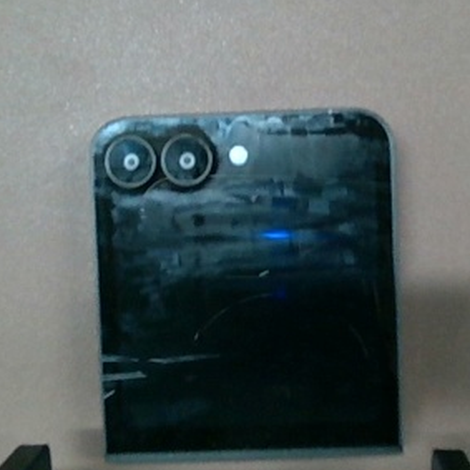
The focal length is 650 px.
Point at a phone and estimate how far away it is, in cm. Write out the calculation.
Position in the image: (246, 246)
Opposite edges: (240, 114), (254, 455)
Span in pixels = sqrt((254 - 240)**2 + (455 - 114)**2) = 341 px
Actual span ~ 8.3 cm
Distance from the camera = focal length * actual span / span in pixels = 650 * 8.3 / 341 = 15.8 cm
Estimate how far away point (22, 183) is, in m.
0.17
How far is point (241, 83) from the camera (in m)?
0.16
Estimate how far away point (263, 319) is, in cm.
15.7
